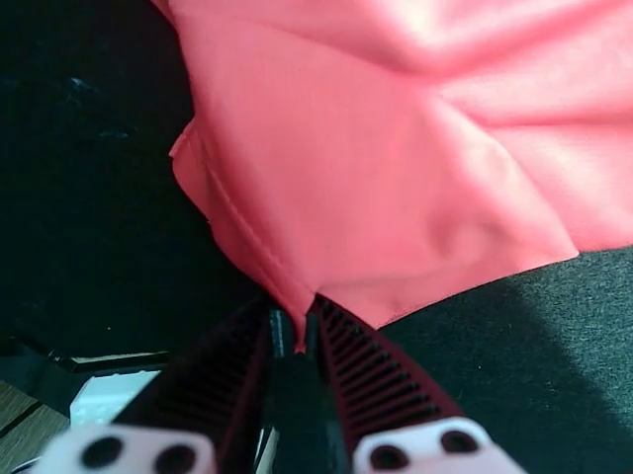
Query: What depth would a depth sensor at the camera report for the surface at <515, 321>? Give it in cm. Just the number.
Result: 20
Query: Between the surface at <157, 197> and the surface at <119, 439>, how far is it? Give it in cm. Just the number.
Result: 13
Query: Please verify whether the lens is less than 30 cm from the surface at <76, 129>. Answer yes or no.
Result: Yes
